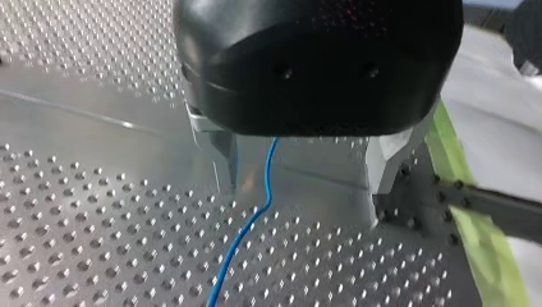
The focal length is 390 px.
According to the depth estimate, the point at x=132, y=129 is 39 centimetres from the camera.
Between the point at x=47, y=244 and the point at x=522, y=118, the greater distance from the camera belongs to the point at x=522, y=118.
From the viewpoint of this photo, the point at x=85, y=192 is 32 centimetres away.
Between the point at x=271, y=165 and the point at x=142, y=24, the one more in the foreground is the point at x=271, y=165.
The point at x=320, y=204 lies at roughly 38 centimetres from the camera.
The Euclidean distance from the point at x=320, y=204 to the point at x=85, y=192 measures 21 centimetres.
